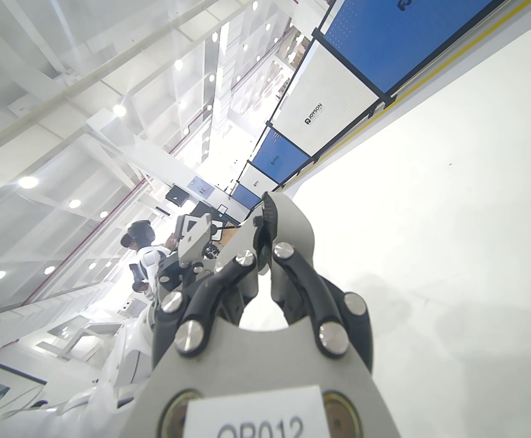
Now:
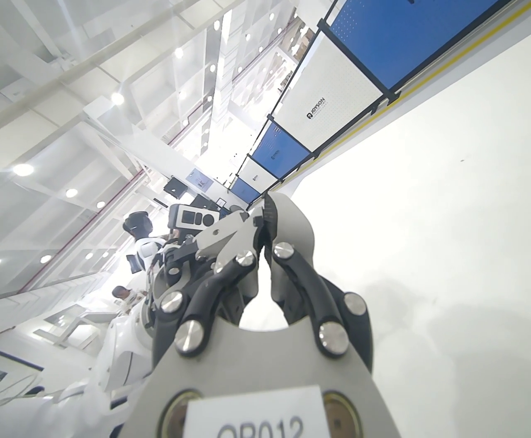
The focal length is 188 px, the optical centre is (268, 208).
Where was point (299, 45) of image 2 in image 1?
[296, 52]
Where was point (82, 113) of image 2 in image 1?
[85, 125]
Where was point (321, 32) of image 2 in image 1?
[316, 40]
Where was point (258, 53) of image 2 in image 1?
[256, 62]
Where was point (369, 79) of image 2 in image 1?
[364, 84]
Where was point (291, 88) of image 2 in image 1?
[288, 95]
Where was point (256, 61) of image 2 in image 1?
[254, 70]
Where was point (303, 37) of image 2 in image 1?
[299, 45]
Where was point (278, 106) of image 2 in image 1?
[277, 112]
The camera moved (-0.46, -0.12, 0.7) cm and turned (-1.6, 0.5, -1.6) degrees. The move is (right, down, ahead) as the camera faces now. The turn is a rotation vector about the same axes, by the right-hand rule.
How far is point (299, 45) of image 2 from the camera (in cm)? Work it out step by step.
Same point in image 1: (296, 52)
Lens distortion: small
Without the rotation = (296, 52) rotated by (1.6, -0.5, 1.6) degrees = (299, 44)
Parallax in y = 44 − 45 = -1 px, too small to triangulate
Depth ≈ 564.6 cm
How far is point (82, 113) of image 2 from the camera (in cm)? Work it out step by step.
Same point in image 1: (85, 125)
Lens distortion: too large to triangulate
Depth ≈ 341.9 cm
